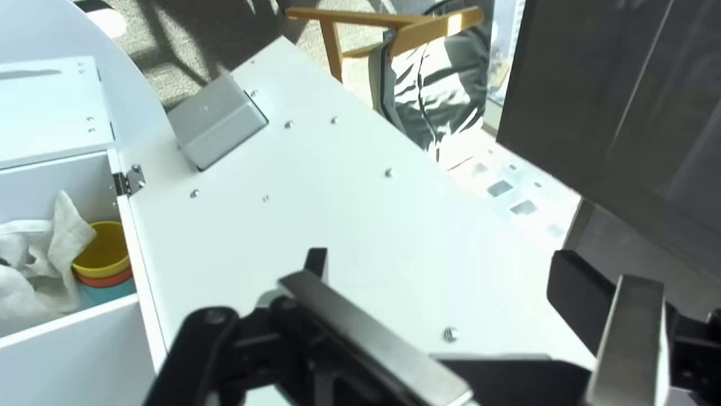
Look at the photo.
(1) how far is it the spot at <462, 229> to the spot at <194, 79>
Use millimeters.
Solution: Best guess: 1601 mm.
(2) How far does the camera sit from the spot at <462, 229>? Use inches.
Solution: Estimated at 11.1 in.
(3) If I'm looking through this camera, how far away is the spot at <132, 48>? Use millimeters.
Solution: Its depth is about 1457 mm.
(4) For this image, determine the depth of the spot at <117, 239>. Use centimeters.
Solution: The spot at <117, 239> sits about 50.7 cm away.
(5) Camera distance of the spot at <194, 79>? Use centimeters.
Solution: Depth: 161.8 cm.
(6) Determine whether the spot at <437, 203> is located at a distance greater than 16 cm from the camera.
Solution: Yes
